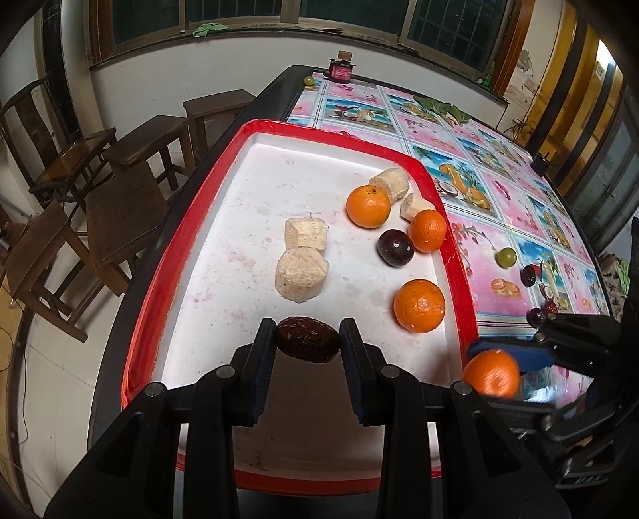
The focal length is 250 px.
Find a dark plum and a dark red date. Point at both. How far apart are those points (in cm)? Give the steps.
Dark plum: at (394, 248), depth ~ 17.4 cm
Dark red date: at (308, 338), depth ~ 10.9 cm
Offset across the image ~ 7.8 cm
Depth offset = 17.4 - 10.9 = 6.5 cm
Distance = sqrt(offset across the image**2 + depth offset**2) = sqrt(7.8**2 + 6.5**2) = 10.2 cm
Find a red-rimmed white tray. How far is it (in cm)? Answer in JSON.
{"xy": [451, 256], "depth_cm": 18.3}
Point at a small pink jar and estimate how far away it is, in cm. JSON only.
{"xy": [340, 71], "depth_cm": 47.3}
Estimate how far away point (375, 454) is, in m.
0.110
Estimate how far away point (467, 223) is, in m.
0.248
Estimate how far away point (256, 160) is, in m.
0.239
